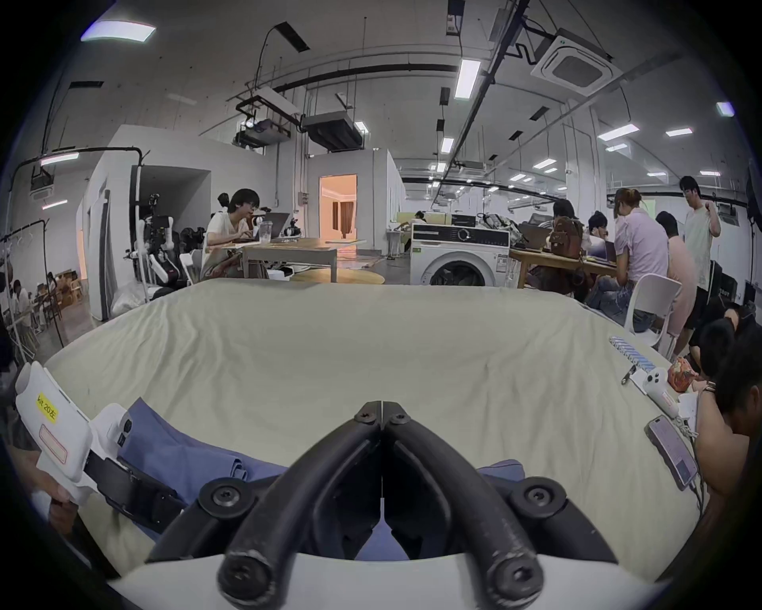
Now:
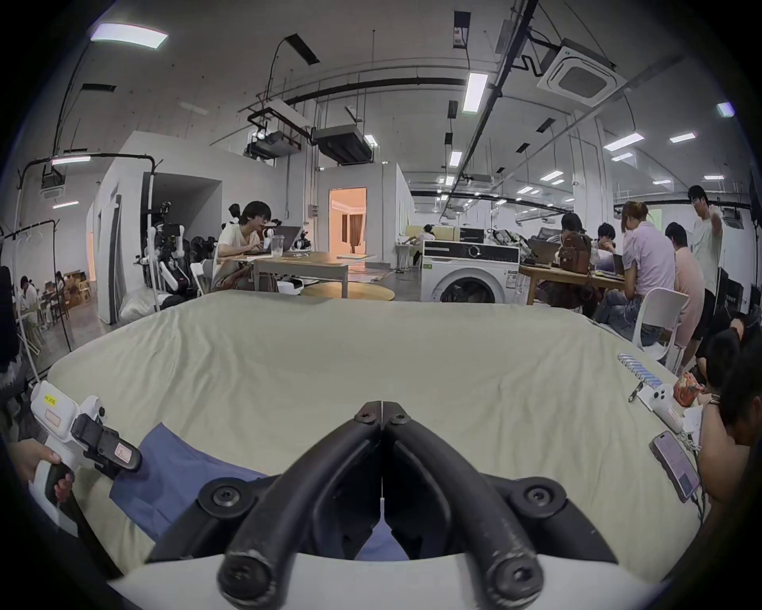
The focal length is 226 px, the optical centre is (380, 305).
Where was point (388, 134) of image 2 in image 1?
[379, 121]
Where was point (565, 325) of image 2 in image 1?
[555, 308]
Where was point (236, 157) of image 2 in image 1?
[225, 146]
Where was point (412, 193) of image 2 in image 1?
[403, 180]
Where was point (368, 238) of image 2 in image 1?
[359, 226]
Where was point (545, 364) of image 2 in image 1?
[535, 345]
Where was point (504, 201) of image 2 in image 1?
[496, 189]
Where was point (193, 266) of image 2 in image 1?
[182, 257]
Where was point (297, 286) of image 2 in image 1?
[287, 274]
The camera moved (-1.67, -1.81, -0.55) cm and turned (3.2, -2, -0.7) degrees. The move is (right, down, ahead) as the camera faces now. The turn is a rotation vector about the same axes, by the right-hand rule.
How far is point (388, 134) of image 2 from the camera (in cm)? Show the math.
In image 1: (379, 121)
Lens distortion: too large to triangulate
Depth ~ 655.4 cm
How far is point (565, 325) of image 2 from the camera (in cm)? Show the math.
In image 1: (555, 308)
Lens distortion: too large to triangulate
Depth ~ 68.7 cm
